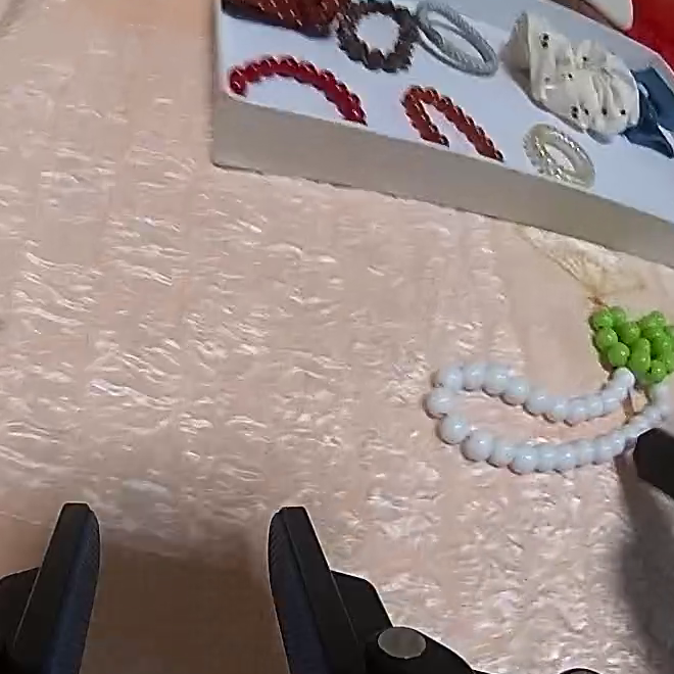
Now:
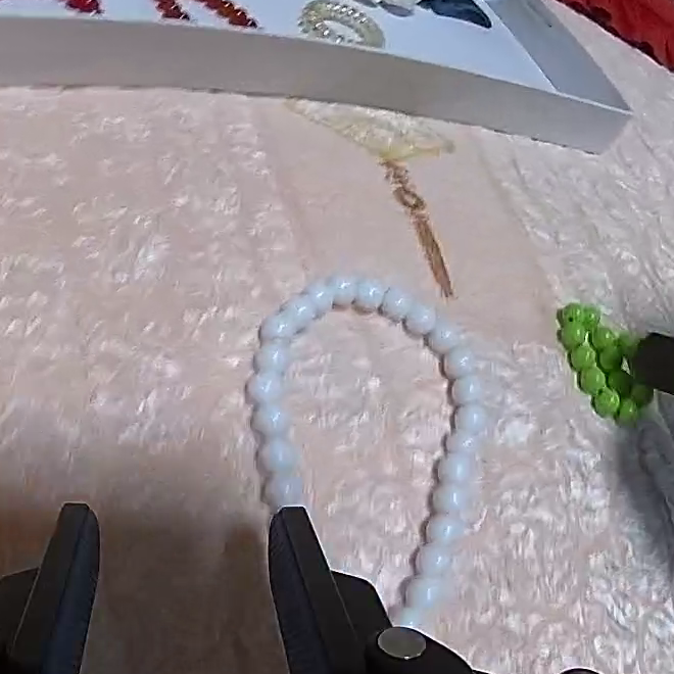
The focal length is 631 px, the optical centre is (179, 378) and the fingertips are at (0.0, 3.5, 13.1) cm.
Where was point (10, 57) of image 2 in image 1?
[289, 150]
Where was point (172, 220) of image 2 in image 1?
[431, 337]
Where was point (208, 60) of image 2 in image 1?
[463, 185]
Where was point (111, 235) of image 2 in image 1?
[383, 346]
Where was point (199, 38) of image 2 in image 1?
[456, 164]
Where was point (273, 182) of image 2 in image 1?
[507, 308]
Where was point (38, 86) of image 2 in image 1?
[309, 180]
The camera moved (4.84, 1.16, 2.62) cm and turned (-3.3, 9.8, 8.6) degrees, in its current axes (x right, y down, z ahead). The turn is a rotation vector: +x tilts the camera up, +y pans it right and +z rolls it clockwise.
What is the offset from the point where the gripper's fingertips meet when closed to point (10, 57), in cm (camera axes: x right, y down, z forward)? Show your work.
Match in image 1: (289, 150)
Lens distortion: too large to triangulate
Depth ≈ 19.2 cm
Right of the camera ≈ -5.8 cm
Down from the camera ≈ -11.1 cm
Offset = (right, down, depth) - fingertips = (-5.8, -11.1, 19.2) - (0.0, 3.5, 13.1) = (-5.8, -14.6, 6.1) cm
Between the fingers? no
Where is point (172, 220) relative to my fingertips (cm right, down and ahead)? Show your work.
Match in image 1: (431, 337)
Lens distortion: too large to triangulate
Depth ≈ 18.6 cm
Right of the camera = (x - centre x) · depth / focal length = (172 - 179) · 18.6 / 631 = -0.2 cm
Down from the camera = (y - centre y) · depth / focal length = (220 - 378) · 18.6 / 631 = -4.7 cm
Offset = (right, down, depth) - fingertips = (-0.2, -4.7, 18.6) - (0.0, 3.5, 13.1) = (-0.2, -8.2, 5.5) cm
Between the fingers? no
